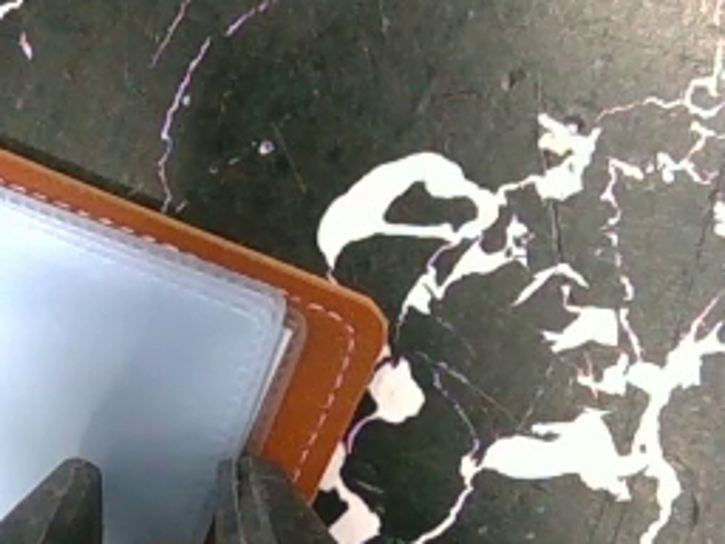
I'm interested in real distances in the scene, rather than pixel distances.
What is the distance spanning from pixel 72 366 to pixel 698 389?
0.08 metres

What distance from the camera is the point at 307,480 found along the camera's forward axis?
148mm

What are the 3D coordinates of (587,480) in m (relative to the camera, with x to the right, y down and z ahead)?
(0.029, 0.027, 0.149)

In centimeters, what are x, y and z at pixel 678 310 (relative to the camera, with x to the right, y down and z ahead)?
(3.8, 0.5, 14.3)

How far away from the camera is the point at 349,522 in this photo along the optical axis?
153 millimetres

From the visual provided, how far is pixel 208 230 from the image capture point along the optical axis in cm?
14.4

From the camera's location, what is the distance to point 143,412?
0.474 feet

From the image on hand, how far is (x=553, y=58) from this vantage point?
0.14 meters

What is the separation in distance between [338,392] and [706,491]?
49 millimetres

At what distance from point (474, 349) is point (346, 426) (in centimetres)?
2.0

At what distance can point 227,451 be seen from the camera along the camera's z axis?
0.14 metres

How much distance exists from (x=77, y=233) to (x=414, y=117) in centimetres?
4.5

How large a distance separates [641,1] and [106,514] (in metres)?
0.09

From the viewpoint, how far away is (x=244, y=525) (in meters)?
0.12

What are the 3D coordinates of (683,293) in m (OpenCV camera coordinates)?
(0.039, 0.003, 0.143)

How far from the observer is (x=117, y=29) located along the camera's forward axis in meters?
0.14

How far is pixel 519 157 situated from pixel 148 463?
0.202 feet

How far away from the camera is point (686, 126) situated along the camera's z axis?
0.453ft
